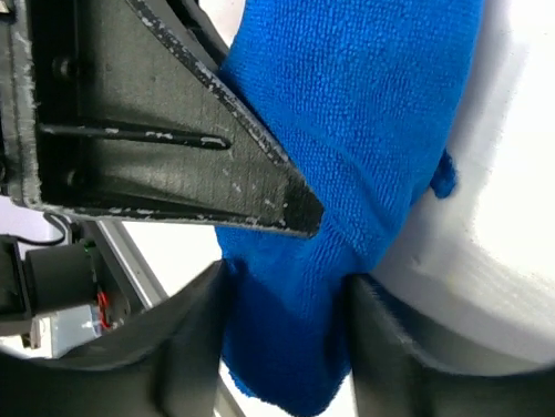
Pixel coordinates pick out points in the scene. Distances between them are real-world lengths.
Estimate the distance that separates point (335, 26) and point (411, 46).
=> 1.8 cm
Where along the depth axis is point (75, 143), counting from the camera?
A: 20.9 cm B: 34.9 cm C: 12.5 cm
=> C
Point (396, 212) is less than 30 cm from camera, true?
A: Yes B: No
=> A
